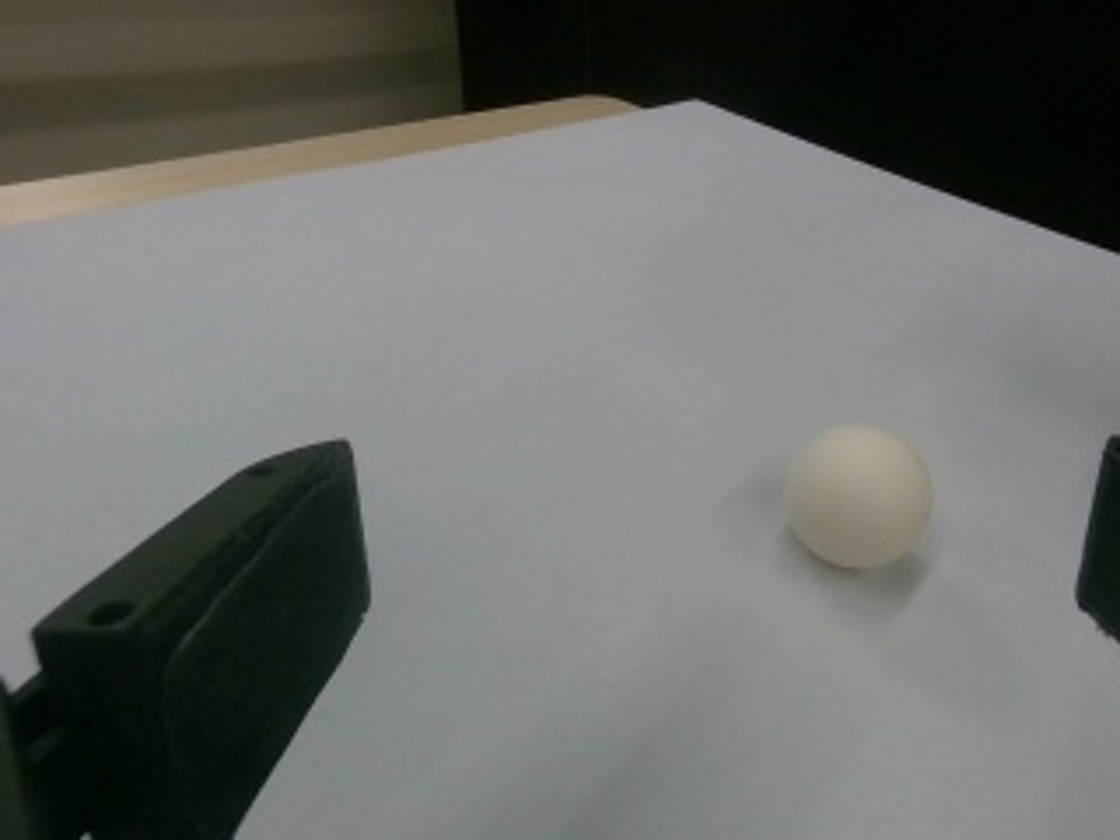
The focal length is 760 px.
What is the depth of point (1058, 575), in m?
0.23
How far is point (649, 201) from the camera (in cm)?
41.3
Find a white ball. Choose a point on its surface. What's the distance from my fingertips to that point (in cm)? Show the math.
Where the fingertips would meet: at (709, 470), depth ≈ 11.4 cm
White ball: at (859, 495), depth ≈ 19.5 cm
Forward = object depth − fingertip depth = 19.5 − 11.4 = 8.1 cm
Right of the fingertips ≈ 4.6 cm
Down from the fingertips ≈ 1.2 cm
Distance = √(forward² + right² + down²) = √(8.1² + 4.6² + 1.2²) = 9.4 cm
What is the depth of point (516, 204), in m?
0.39
